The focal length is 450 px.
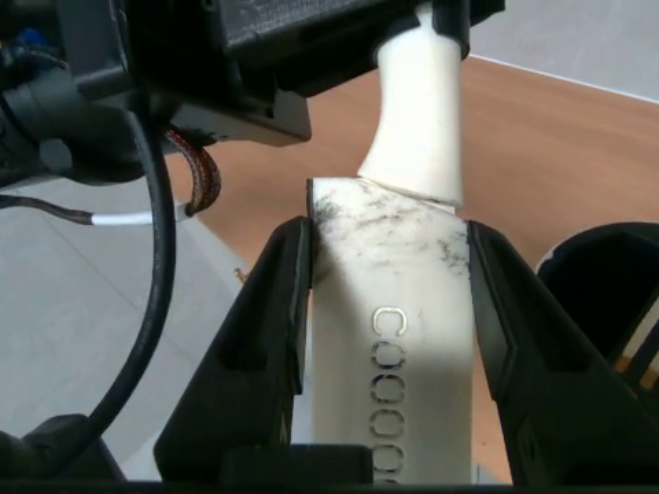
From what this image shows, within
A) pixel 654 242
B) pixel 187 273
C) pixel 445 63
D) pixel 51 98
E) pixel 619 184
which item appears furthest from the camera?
pixel 187 273

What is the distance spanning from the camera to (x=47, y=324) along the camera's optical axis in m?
0.993

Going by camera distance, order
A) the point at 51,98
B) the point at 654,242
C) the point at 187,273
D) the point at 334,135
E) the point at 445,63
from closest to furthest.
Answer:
the point at 445,63 < the point at 51,98 < the point at 654,242 < the point at 334,135 < the point at 187,273

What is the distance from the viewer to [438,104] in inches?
5.52

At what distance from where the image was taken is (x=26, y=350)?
100.1cm

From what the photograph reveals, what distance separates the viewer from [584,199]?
568 millimetres

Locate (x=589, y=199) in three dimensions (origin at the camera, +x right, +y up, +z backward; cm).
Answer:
(34.0, 6.2, -56.5)

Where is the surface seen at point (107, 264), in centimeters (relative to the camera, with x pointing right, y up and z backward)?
(-48.3, -3.7, -100.9)

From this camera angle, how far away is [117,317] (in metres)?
1.079

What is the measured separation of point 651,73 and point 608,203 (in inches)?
8.55

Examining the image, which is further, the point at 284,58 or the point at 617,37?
the point at 617,37

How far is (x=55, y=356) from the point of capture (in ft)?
3.399

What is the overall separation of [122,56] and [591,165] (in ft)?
2.103

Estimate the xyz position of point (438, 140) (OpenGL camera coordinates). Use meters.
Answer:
(0.035, 0.034, -0.142)

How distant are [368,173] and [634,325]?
0.707 feet

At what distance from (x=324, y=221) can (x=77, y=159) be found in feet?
0.419

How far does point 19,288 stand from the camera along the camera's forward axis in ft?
3.089

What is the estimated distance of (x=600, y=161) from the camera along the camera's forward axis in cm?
60.7

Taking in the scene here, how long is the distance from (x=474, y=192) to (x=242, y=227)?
34.9 cm

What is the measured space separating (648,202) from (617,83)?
0.222 m

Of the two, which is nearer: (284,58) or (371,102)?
(284,58)

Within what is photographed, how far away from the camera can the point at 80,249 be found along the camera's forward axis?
96.4cm

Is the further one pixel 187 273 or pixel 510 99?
pixel 187 273
